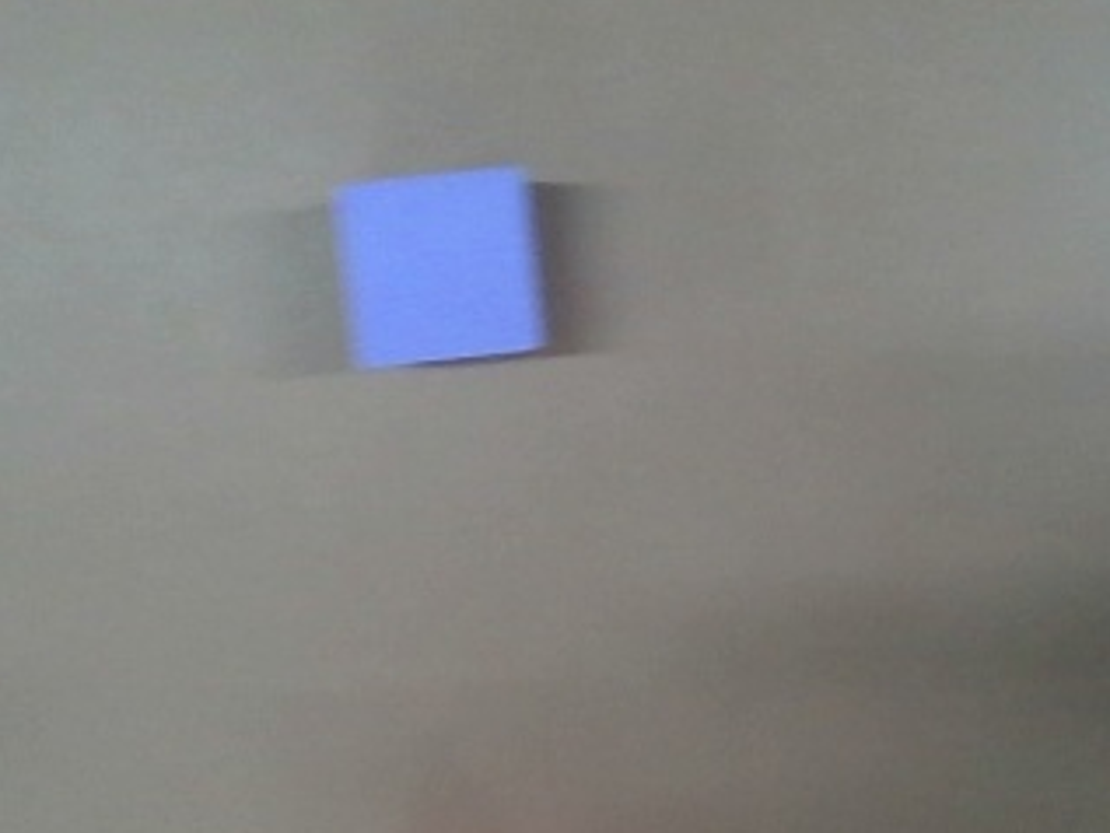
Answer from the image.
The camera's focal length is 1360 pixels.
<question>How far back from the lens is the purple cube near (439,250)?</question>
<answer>The depth of the purple cube near (439,250) is 450 millimeters.</answer>
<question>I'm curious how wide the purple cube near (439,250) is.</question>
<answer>A gripper closing on the purple cube near (439,250) needs an opening of about 64 millimeters.</answer>
